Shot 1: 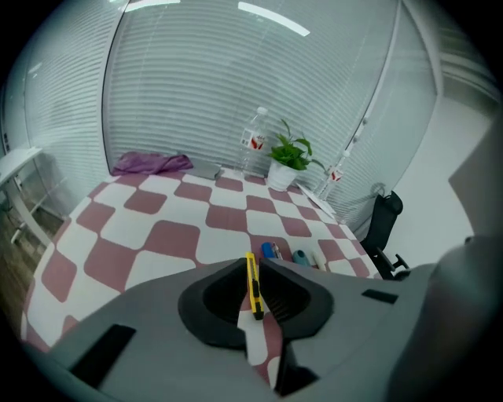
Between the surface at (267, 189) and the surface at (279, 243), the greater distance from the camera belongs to the surface at (267, 189).
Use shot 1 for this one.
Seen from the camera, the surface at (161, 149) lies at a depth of 37.3 centimetres.
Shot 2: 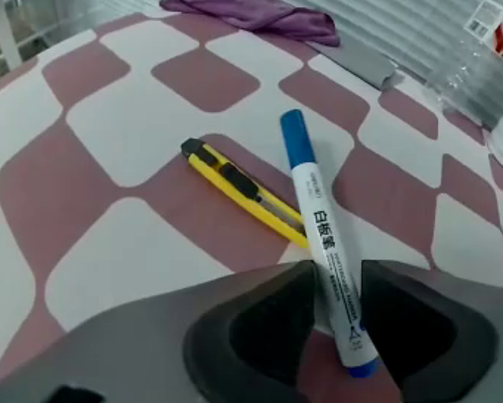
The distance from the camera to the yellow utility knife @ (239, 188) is 12.3 centimetres.
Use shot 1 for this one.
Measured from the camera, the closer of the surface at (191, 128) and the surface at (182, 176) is the surface at (182, 176).
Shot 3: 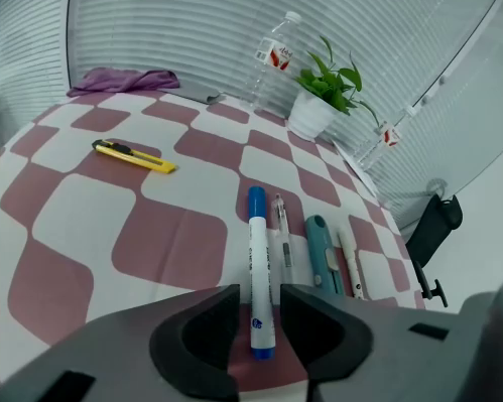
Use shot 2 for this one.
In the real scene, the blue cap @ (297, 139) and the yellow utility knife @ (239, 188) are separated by 4.4 centimetres, point to point.
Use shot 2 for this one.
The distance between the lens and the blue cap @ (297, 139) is 12.7 centimetres.
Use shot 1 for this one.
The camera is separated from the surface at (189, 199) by 24.9 centimetres.
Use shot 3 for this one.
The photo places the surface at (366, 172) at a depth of 41.1 centimetres.
